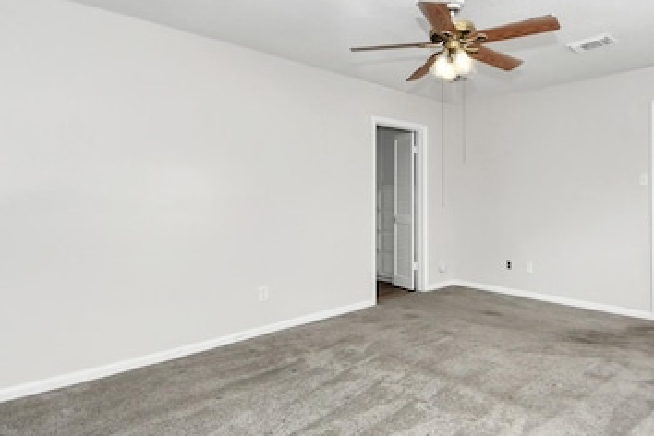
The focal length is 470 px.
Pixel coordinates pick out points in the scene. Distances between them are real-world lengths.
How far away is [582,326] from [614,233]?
3.47 feet

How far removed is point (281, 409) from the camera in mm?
2805

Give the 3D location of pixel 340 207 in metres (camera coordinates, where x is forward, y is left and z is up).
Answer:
(4.77, -0.18, 0.11)

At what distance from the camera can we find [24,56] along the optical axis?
3.20 m

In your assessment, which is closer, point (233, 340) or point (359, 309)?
point (233, 340)

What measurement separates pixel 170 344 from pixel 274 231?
1184mm

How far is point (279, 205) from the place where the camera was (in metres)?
4.34

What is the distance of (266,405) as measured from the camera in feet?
9.40

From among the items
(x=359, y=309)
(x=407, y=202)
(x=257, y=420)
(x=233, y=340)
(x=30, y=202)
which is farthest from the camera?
(x=407, y=202)

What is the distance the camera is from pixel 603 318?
13.8 ft

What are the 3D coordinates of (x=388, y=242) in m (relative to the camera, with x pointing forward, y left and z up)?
(6.28, -0.88, -0.33)

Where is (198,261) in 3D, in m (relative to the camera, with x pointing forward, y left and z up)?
(3.91, 0.95, -0.33)

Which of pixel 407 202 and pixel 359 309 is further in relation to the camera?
pixel 407 202

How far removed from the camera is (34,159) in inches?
128

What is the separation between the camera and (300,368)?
340 cm

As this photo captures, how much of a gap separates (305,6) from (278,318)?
8.64ft

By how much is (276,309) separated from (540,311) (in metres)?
2.63

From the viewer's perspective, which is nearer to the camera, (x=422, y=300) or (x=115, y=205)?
(x=115, y=205)

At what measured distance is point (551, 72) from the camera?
4.27m

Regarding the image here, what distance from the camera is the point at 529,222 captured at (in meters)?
5.14

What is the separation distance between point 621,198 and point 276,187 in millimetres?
3359

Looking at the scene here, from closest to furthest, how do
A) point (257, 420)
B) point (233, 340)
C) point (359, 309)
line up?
1. point (257, 420)
2. point (233, 340)
3. point (359, 309)

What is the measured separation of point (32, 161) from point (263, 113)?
65.4 inches
